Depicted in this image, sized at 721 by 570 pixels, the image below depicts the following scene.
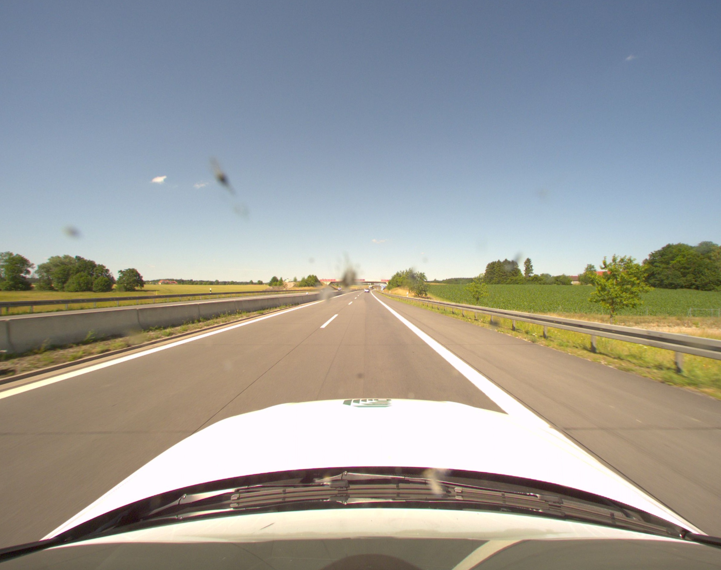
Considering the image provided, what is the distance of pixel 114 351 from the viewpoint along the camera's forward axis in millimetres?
7496

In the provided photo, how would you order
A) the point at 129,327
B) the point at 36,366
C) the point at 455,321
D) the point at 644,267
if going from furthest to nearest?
the point at 644,267 > the point at 455,321 > the point at 129,327 > the point at 36,366

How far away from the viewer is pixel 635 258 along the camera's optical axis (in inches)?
695

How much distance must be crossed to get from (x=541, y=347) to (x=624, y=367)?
1998 mm

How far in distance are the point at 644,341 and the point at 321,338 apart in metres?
7.56

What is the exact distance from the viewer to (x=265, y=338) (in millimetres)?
9307

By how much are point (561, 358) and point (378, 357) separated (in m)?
3.92

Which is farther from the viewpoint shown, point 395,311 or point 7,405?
point 395,311

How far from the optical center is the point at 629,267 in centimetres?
1769

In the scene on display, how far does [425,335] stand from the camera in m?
9.89

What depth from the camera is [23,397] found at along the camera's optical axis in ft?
14.4

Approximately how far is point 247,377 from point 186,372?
1.28m

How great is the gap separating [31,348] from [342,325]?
8883 millimetres

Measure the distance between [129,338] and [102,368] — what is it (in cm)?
328

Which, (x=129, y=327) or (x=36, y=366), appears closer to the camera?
(x=36, y=366)

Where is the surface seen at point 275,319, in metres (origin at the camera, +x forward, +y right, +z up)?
(14.54, -4.19, -1.70)

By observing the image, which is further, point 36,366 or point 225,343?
point 225,343

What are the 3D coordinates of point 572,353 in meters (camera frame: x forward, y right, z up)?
(6.95, 5.03, -1.59)

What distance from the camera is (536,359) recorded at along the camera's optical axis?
621cm

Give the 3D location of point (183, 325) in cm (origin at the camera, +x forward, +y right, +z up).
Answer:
(1159, -690, -157)

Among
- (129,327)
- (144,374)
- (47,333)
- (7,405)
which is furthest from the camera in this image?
(129,327)

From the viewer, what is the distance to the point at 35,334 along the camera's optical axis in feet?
22.8

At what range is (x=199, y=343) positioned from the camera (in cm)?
837
